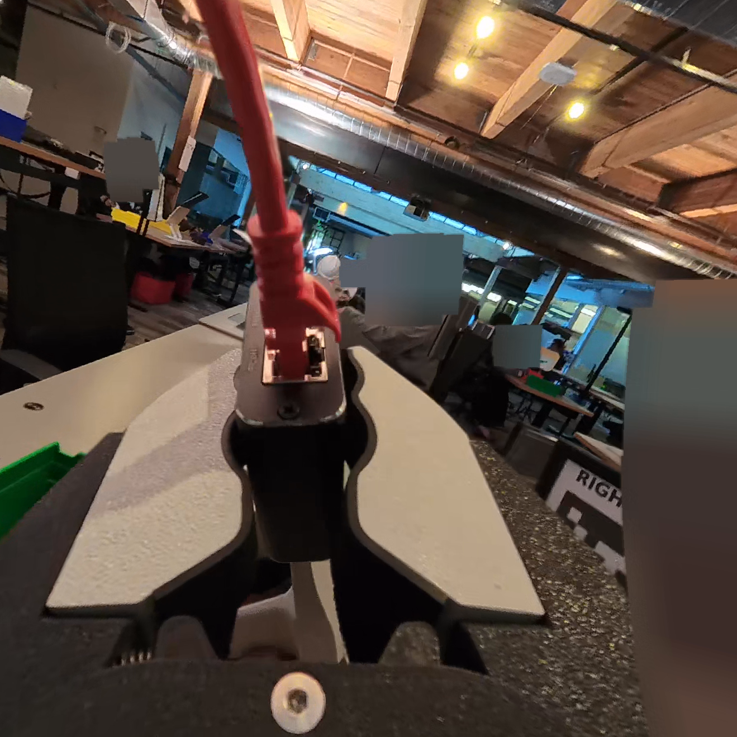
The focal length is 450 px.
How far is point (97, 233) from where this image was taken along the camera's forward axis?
140.4 centimetres

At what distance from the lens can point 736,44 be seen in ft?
7.574

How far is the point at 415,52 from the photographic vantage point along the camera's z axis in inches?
192.19

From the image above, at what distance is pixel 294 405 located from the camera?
0.096 m

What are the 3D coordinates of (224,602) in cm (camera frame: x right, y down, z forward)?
(-2.3, 3.8, 6.8)

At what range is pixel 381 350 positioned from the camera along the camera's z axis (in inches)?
88.02

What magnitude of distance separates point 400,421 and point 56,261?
154.6cm

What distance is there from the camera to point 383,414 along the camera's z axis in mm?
102

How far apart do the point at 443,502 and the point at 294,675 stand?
4.0 centimetres

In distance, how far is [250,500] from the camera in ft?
0.247

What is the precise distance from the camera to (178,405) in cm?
9.6

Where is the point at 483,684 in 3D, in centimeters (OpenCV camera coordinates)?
(1.2, 3.6, 5.2)

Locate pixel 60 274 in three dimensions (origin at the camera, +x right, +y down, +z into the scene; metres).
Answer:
(-0.959, -0.288, 1.275)

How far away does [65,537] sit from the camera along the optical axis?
0.064 m
